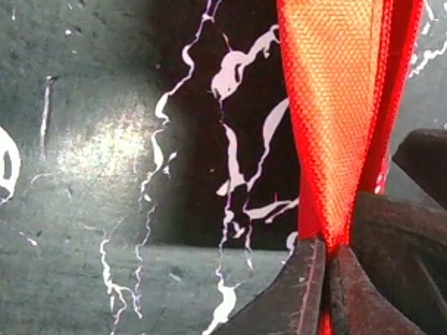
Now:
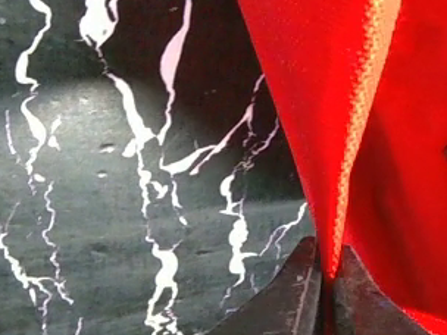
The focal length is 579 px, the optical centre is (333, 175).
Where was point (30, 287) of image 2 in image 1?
[112, 293]
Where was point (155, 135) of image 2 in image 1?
[245, 182]
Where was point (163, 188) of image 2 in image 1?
[241, 230]
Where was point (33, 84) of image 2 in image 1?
[165, 119]
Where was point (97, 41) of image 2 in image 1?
[222, 95]
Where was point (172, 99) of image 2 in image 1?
[266, 154]
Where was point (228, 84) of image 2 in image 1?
hidden
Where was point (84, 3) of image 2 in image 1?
[220, 64]
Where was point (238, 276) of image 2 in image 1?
hidden
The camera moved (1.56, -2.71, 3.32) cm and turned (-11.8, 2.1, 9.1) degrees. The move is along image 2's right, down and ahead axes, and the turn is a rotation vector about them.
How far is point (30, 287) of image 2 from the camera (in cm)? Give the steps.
Same point in image 1: (112, 293)
Lens distortion: small
Without the rotation = (112, 293) rotated by (11.8, -2.1, -9.1) degrees = (105, 208)
Parallax in y = 208 − 287 = -79 px
Pixels from centre = 208 − 175 = 33 px
Depth = (focal length × move down − pixels from centre × move ahead) / parallax = (579 × (-2.71) − 33 × 3.32) / (-79) = (-1569.09 − 109.56) / (-79) = -1678.65 / (-79) = 21.2 cm
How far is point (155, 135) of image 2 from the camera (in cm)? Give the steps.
Same point in image 1: (245, 182)
Lens distortion: small
Without the rotation = (245, 182) rotated by (11.8, -2.1, -9.1) degrees = (214, 78)
Parallax in x = 214 − 155 = 59 px
Pixels from centre = 214 − 333 = -119 px
Depth = (focal length × move right − pixels from centre × move ahead) / parallax = (579 × 1.56 − (-119) × 3.32) / 59 = (903.24 − (-395.08)) / 59 = 1298.32 / 59 = 22.0 cm
